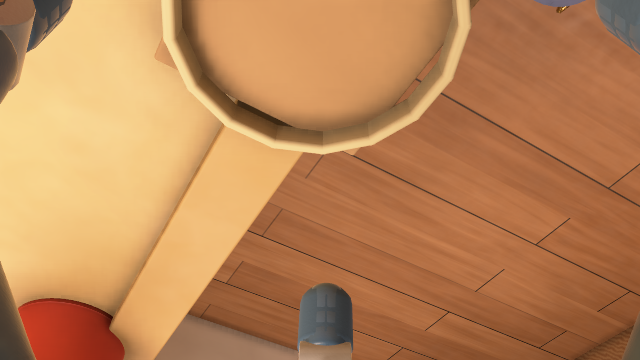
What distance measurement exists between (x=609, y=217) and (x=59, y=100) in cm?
165.3

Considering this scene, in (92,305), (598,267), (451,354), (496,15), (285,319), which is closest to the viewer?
(92,305)

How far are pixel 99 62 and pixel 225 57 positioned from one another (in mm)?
63

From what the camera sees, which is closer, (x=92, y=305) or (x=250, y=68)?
(x=250, y=68)

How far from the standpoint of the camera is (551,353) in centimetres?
205.1

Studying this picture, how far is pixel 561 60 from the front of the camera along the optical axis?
1233 mm

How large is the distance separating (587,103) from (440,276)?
73.5 cm

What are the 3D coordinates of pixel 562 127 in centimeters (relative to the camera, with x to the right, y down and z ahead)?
(63.0, -13.6, 135.7)

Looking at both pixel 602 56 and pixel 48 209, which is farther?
pixel 602 56

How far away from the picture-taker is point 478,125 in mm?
1358

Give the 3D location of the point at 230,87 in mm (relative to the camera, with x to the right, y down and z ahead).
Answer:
(-39, -40, 226)

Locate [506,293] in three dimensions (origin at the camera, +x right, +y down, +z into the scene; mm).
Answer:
(647, 394, 1812)

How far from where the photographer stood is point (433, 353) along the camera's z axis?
2070mm

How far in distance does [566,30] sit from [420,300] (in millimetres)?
1033

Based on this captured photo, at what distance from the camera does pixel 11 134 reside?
10.35 inches

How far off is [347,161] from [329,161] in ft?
0.163

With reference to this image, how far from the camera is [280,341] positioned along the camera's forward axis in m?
2.037

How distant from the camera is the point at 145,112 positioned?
25.3 centimetres

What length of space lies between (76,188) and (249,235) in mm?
1376

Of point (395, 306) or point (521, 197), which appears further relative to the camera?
point (395, 306)

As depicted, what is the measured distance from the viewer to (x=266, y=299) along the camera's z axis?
1863 millimetres

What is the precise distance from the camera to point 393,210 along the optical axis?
1564mm

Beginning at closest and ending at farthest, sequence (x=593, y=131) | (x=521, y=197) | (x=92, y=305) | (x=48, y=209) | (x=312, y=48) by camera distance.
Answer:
(x=312, y=48) → (x=48, y=209) → (x=92, y=305) → (x=593, y=131) → (x=521, y=197)
